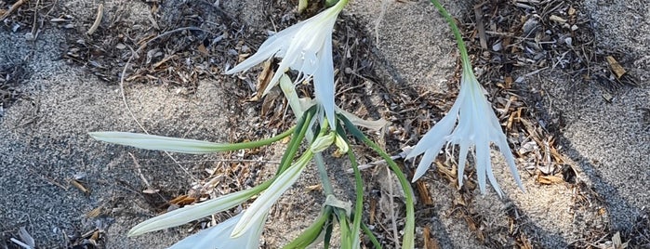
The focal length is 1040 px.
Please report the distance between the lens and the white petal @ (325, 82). 24.9 in
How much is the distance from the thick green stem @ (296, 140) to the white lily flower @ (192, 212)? 3.5 in
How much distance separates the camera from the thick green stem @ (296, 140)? 26.1 in
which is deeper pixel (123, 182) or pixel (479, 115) Pixel (123, 182)
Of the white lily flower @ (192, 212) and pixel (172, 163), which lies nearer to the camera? The white lily flower @ (192, 212)
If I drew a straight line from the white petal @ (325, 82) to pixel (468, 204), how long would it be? 9.1 in
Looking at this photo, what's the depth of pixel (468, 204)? 32.2 in
